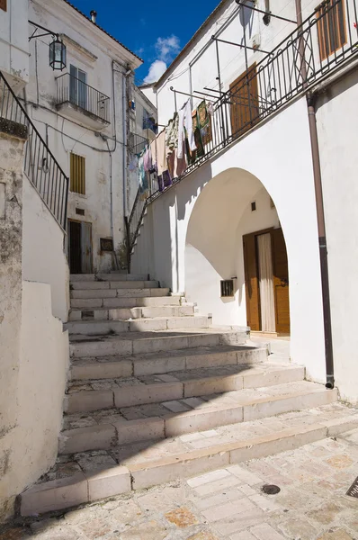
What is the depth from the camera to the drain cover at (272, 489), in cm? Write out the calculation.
Edges: (261, 489), (280, 490)
Physical size across the view: about 16.4 cm
Size in the image = sqrt((280 - 261)^2 + (490 - 489)^2) = 19 px
Focal length: about 370 px
Depth = focal length * physical size / size in the image = 370 * 16.4 / 19 = 319.4 cm
